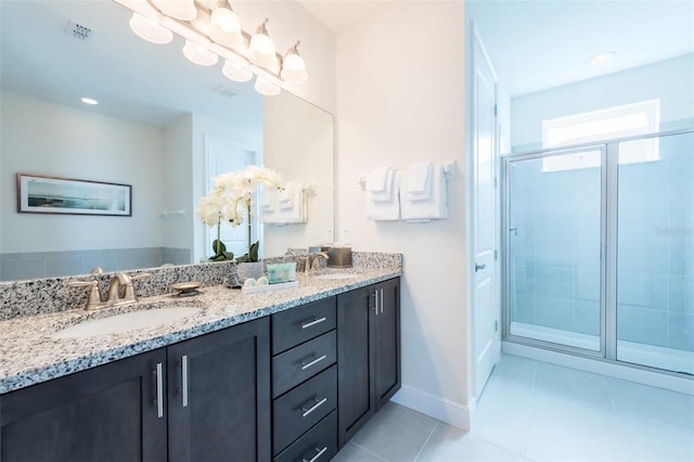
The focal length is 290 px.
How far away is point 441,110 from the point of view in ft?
5.74

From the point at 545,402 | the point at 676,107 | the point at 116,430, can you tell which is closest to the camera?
the point at 116,430

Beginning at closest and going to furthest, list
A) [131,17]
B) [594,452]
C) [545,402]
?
[131,17]
[594,452]
[545,402]

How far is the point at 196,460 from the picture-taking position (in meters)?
0.83

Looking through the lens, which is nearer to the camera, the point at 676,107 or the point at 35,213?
the point at 35,213

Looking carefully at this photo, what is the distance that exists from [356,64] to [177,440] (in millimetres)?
2289

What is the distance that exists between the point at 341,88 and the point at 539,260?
259 centimetres

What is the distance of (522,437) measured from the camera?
1.57 meters

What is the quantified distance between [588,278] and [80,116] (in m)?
3.76

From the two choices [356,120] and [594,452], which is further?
[356,120]

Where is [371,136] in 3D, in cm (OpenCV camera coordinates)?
(17, -66, 203)

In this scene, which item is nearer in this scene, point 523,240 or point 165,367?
point 165,367

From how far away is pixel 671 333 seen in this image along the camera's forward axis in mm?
2414

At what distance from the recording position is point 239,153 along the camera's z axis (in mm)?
1543

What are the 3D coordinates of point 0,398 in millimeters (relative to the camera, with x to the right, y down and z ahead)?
(-632, 305, 529)

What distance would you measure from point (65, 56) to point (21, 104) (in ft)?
0.84

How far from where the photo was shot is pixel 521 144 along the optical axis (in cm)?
313

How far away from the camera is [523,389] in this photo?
205 cm

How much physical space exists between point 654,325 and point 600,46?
2.35 metres

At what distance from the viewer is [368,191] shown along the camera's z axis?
6.25 ft

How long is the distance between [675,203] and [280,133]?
10.5 feet

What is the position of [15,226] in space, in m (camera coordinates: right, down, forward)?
(-1.07, -0.02, 0.94)

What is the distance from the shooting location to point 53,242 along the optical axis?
1.01 meters
